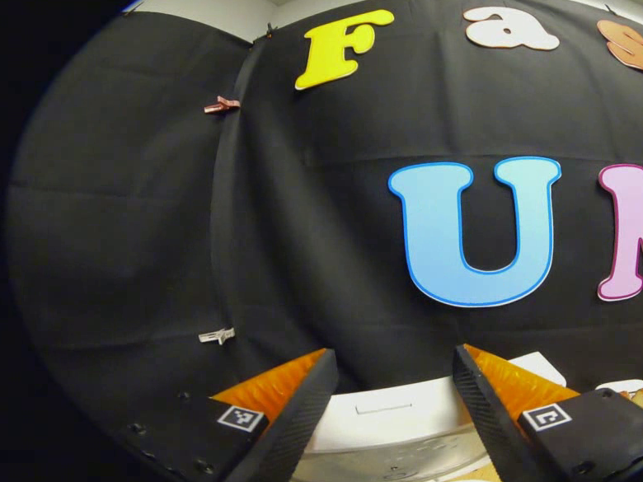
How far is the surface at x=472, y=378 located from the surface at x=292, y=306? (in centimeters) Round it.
58cm.

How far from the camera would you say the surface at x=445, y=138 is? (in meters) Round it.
0.43m.

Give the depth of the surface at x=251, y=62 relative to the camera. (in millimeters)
705mm.

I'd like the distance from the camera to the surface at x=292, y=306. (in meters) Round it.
0.64m.

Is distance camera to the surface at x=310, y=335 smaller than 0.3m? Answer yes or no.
No.

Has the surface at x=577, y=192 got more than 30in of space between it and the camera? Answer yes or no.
No.

